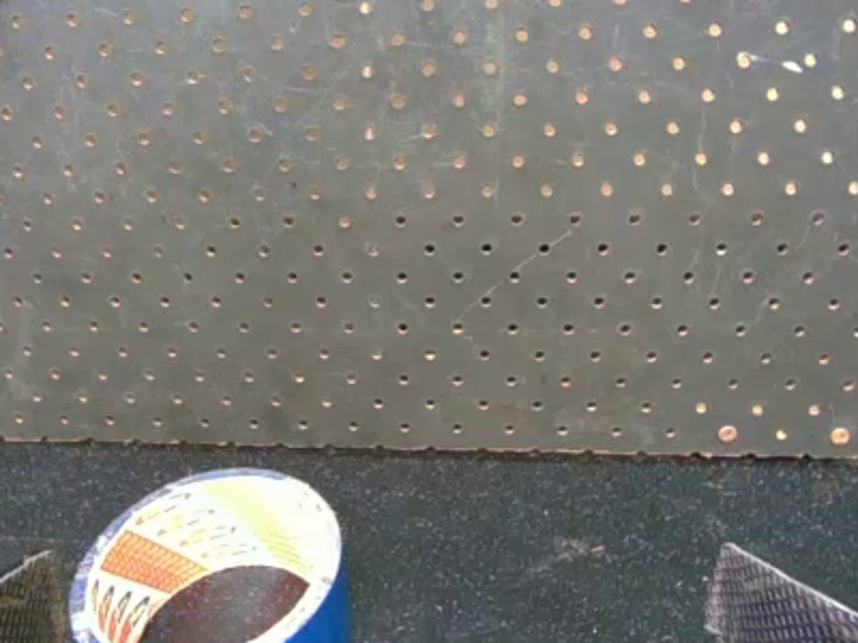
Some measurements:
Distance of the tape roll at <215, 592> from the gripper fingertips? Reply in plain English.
216 mm away.
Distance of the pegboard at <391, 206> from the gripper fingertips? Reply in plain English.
236 mm away.
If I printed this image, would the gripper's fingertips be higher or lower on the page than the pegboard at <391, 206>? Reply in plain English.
In the image, the gripper's fingertips appear lower than the pegboard at <391, 206>.
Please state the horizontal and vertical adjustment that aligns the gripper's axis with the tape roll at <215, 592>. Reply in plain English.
Shift 73 mm to the left and 154 mm down.
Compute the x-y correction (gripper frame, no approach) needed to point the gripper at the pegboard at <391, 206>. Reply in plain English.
The sideways and vertical offset from the gripper's axis to the pegboard at <391, 206> is 3 mm to the left and 22 mm down.
